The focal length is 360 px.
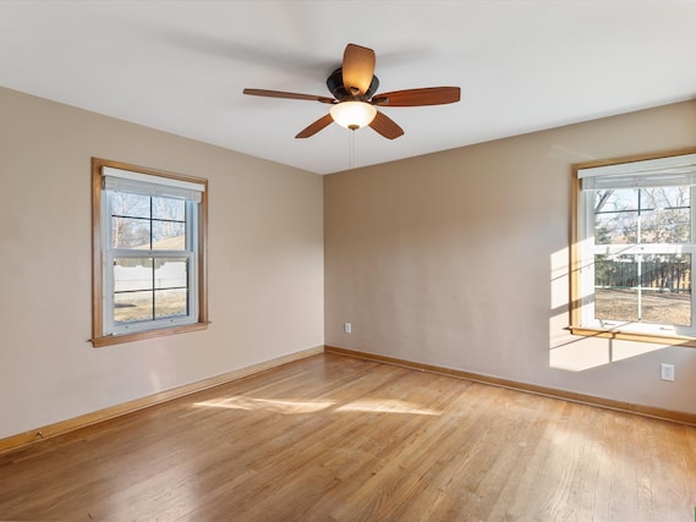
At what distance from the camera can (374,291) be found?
14.4ft

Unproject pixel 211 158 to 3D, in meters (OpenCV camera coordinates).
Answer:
(-1.37, -1.03, 3.64)

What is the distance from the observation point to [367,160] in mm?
4193

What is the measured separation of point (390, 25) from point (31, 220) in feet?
8.89

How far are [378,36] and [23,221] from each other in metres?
2.65

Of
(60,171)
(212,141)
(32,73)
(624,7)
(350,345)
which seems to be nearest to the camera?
(624,7)

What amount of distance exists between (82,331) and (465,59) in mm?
3299

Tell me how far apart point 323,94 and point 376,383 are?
105 inches

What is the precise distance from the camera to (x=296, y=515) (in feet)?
5.84

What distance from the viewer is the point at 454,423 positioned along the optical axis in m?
2.69

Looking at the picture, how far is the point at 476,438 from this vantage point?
246 centimetres

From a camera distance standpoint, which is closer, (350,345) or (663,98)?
(663,98)

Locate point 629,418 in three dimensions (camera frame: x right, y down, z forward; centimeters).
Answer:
(217, 122, 267)

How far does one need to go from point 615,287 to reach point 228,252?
11.8 feet

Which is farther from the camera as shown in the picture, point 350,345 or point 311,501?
point 350,345

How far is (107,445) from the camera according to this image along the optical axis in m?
2.49

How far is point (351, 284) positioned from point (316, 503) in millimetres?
2918

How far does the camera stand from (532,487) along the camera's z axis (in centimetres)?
193

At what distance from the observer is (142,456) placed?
2341mm

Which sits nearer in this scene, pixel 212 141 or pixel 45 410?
pixel 45 410

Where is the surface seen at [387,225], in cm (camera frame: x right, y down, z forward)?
(47, -43, 426)

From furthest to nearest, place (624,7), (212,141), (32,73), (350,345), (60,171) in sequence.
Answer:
(350,345), (212,141), (60,171), (32,73), (624,7)

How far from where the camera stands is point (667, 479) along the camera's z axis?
195 cm
